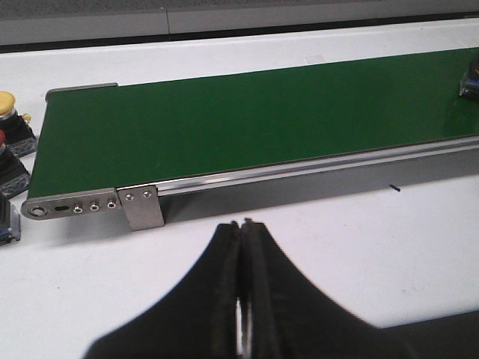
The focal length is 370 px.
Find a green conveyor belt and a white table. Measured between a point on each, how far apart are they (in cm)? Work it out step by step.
Green conveyor belt: at (246, 123), depth ≈ 38.9 cm
White table: at (420, 246), depth ≈ 37.6 cm
Gap in the image plane ≈ 21.7 cm
Depth gap = 38.9 - 37.6 = 1.3 cm
Total distance = √(gap in the image plane² + depth gap²) = √(21.7² + 1.3²) = 21.7 cm
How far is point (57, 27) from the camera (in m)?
0.570
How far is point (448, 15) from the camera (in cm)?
68.4
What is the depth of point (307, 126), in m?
0.387
